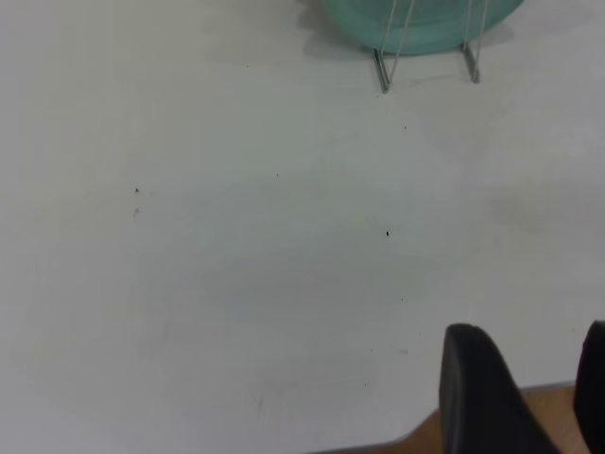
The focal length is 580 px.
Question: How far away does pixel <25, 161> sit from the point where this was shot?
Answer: about 0.520 m

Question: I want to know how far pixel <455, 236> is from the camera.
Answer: about 0.473 m

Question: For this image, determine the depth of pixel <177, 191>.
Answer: about 0.501 m

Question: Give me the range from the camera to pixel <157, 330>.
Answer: about 0.447 m

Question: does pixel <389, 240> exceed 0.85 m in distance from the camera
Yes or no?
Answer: no

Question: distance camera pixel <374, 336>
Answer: about 0.438 m

